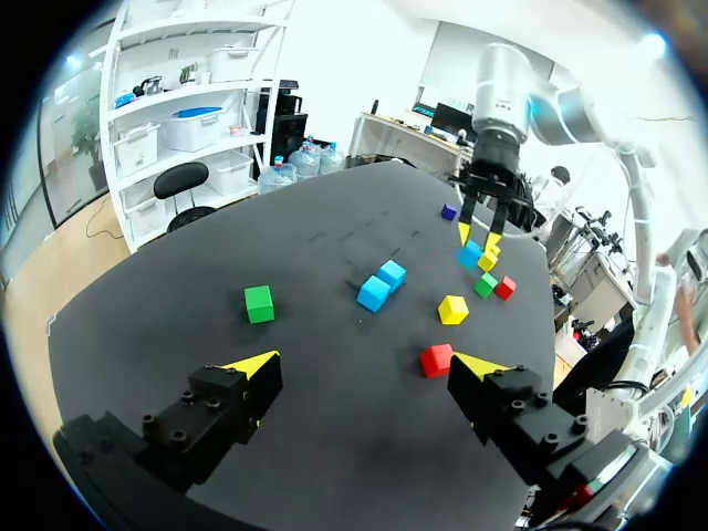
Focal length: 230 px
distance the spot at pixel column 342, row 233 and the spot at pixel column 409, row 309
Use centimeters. 18 cm
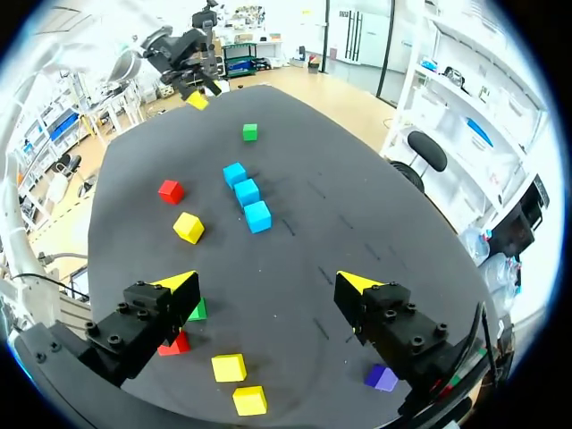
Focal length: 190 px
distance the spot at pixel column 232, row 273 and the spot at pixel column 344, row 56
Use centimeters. 467 cm
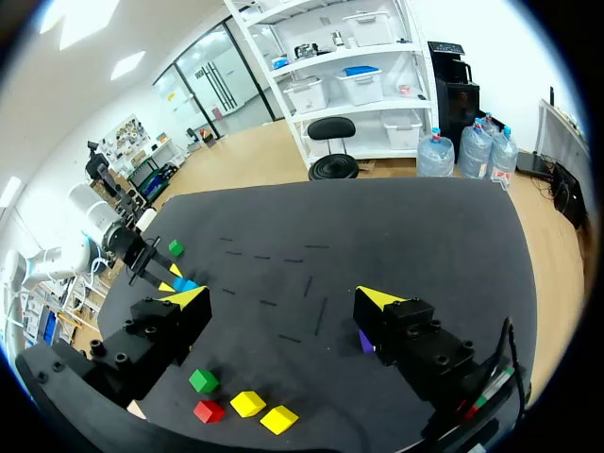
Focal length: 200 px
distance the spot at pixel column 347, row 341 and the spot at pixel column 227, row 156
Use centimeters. 338 cm
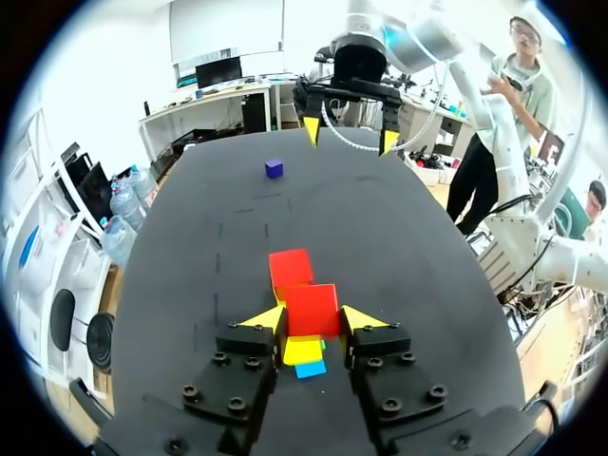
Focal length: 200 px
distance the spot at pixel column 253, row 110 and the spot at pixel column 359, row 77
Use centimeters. 223 cm
